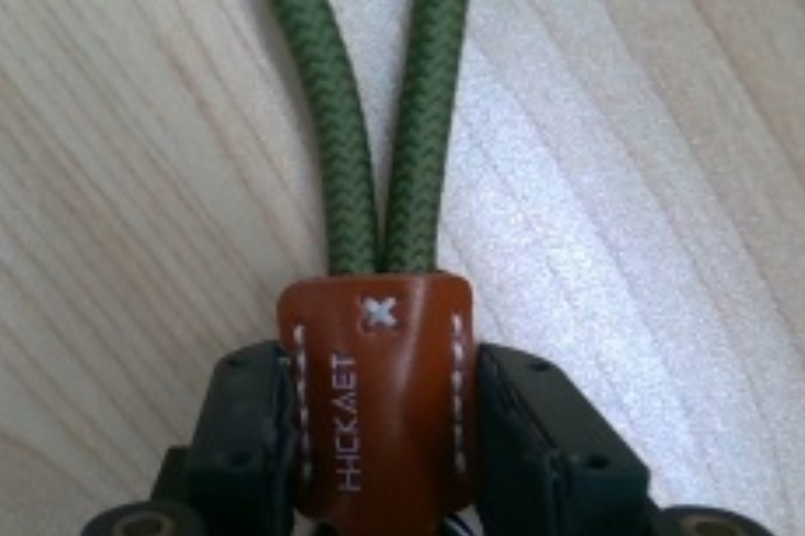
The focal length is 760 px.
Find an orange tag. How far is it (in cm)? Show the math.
Position in the image: (376, 331)
Endpoints: (302, 423), (469, 413)
Span in the image = √((469 − 302)² + (423 − 413)²) = 167 px
Real span ≈ 1.9 cm
Distance from the camera = focal length × real span ÷ span in the image = 760 × 1.9 ÷ 167 = 8.6 cm
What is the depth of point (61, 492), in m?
0.11
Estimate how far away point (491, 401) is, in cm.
8.4
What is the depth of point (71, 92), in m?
0.11
